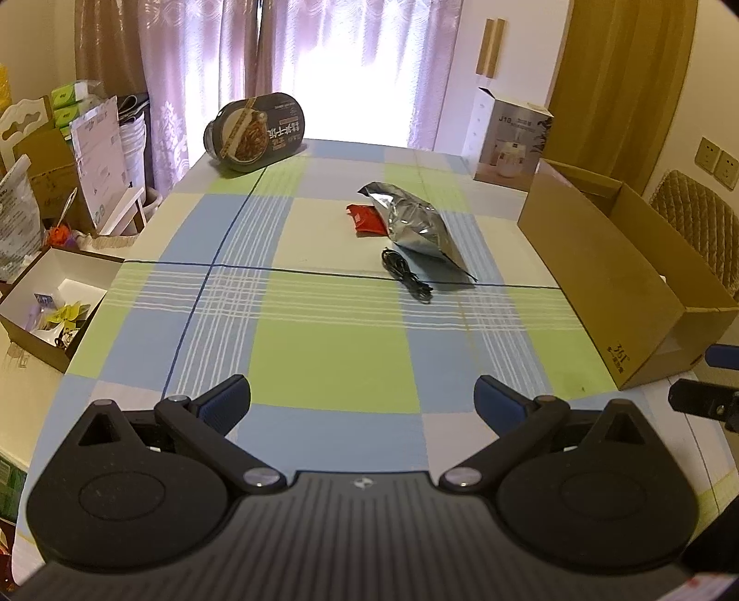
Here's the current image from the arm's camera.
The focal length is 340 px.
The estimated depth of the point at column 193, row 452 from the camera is 6.9 cm.
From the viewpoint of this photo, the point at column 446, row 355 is 32.7 cm away.
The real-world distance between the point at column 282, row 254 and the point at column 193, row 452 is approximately 35.5 cm.
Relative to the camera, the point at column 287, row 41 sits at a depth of 112.3 cm.
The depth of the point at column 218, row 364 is 28.5 cm.
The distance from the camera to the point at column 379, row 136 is 147.4 cm.
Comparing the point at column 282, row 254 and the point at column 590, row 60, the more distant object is the point at column 590, row 60.
